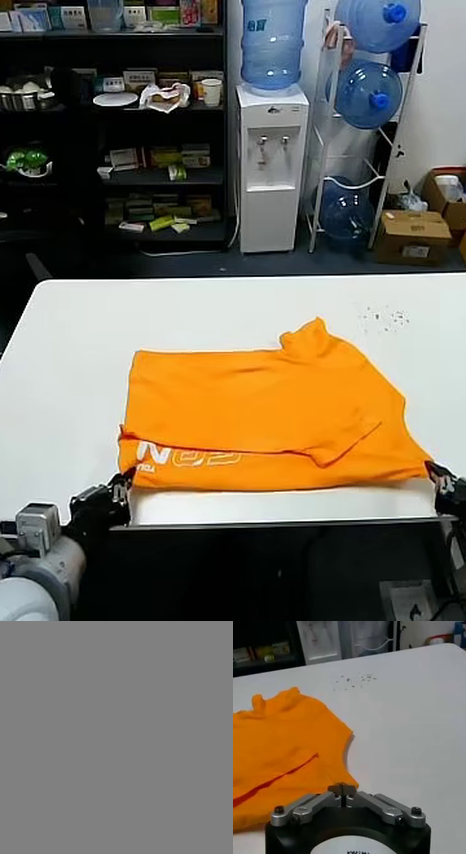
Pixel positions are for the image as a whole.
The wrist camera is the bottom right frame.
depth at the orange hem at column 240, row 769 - 33 cm
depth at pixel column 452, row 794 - 28 cm
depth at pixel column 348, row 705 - 46 cm
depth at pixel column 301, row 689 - 54 cm
